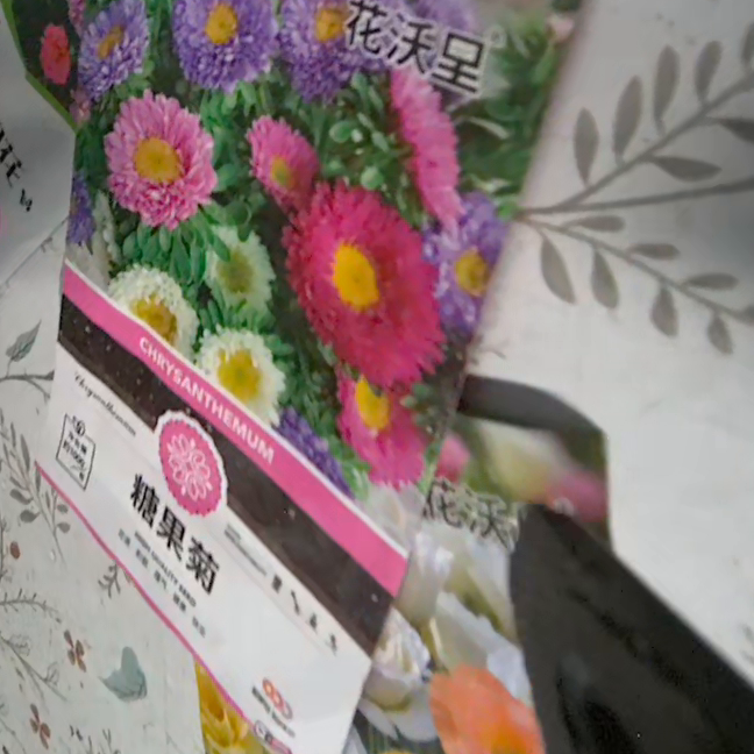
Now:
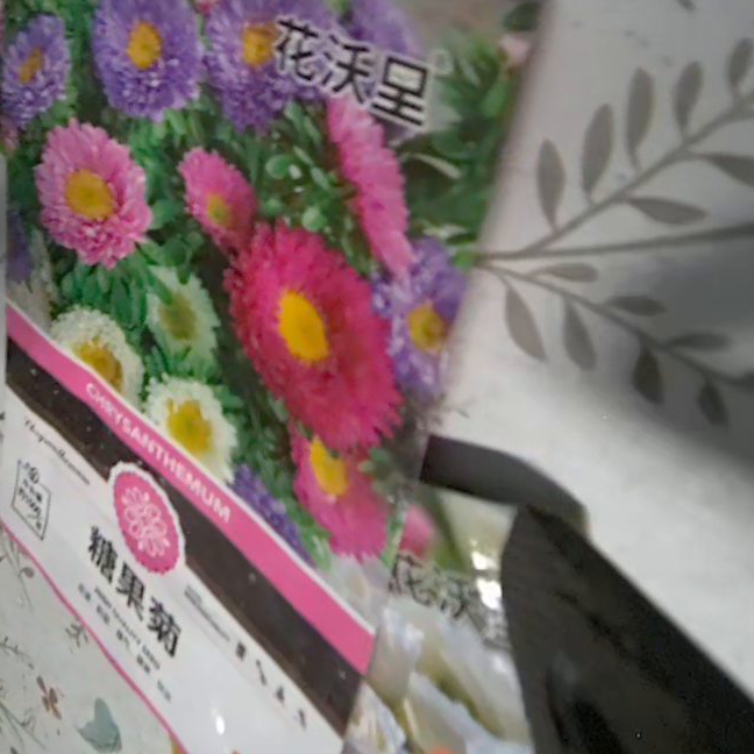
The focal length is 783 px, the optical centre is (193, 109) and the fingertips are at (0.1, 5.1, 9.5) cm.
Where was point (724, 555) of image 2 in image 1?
[725, 468]
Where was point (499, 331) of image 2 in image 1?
[534, 277]
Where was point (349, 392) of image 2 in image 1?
[396, 333]
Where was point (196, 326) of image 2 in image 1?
[252, 280]
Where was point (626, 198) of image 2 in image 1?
[651, 157]
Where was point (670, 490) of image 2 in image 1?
[680, 413]
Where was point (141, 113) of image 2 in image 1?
[214, 85]
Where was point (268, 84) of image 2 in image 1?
[337, 58]
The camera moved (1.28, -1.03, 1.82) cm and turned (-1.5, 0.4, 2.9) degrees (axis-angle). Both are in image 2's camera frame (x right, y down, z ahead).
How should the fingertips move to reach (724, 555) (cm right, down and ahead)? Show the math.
Match in image 1: (725, 468)
Lens distortion: small
Corrected for the turn = (725, 468) rotated by (1.5, -0.4, -2.9) degrees = (728, 415)
Disparity in y = 415 - 555 = -140 px
Pixels from centre = 415 - 109 = 306 px
Depth = (focal length * move down - pixels from centre * move ahead) / disparity = (783 * (-1.03) - 306 * 1.82) / (-140) = (-806.49 - 556.92) / (-140) = -1363.41 / (-140) = 9.7 cm
Right of the camera: about 6.6 cm
Down from the camera: about 5.2 cm
From the fingertips = (right, down, depth) - fingertips = (6.6, 5.2, 9.7) - (0.1, 5.1, 9.5) = (6.5, 0.1, 0.2) cm
Between the fingers? no
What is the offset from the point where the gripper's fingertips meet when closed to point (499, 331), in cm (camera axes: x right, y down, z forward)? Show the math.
Match in image 1: (534, 277)
Lens distortion: small
Corrected for the turn = (534, 277) rotated by (1.5, -0.4, -2.9) degrees = (533, 238)
Disparity in y = 238 - 331 = -93 px
Pixels from centre = 238 - 109 = 129 px
Depth = (focal length * move down - pixels from centre * move ahead) / disparity = (783 * (-1.03) - 129 * 1.82) / (-93) = (-806.49 - 234.78) / (-93) = -1041.27 / (-93) = 11.2 cm
Right of the camera: about 4.4 cm
Down from the camera: about 3.0 cm
From the fingertips = (right, down, depth) - fingertips = (4.4, 3.0, 11.2) - (0.1, 5.1, 9.5) = (4.3, -2.1, 1.7) cm
Between the fingers? no
